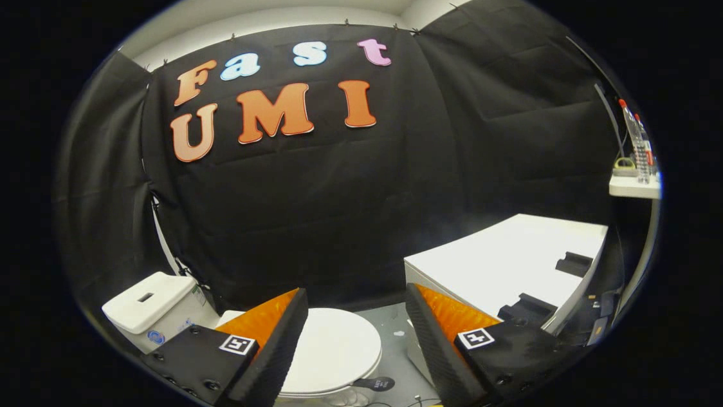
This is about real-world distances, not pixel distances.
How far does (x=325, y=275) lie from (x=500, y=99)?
1572 mm

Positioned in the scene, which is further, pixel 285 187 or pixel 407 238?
pixel 407 238

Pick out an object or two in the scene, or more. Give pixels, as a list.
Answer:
- white table (503, 262)
- glossy white oval toilet lid (336, 349)
- boxy white cistern (153, 304)

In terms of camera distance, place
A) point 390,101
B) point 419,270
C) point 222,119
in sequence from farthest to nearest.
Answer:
point 390,101, point 222,119, point 419,270

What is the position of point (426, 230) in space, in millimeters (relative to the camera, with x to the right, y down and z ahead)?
(392, 182, 1214)

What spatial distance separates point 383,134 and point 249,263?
3.730 ft

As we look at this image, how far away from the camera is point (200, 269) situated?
1.05 m

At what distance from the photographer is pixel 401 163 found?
1.12 metres

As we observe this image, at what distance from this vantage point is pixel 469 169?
1.12m

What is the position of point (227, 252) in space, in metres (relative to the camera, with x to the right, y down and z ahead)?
(-0.790, 0.328, 1.034)

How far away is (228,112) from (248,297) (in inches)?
52.06

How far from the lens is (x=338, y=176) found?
1054 mm

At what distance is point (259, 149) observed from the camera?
941 millimetres

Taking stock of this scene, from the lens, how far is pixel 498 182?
39.90 inches

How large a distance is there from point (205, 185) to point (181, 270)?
29.46 inches

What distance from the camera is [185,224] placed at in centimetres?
98.7

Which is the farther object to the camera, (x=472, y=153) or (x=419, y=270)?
(x=472, y=153)

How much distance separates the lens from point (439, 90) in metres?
1.08
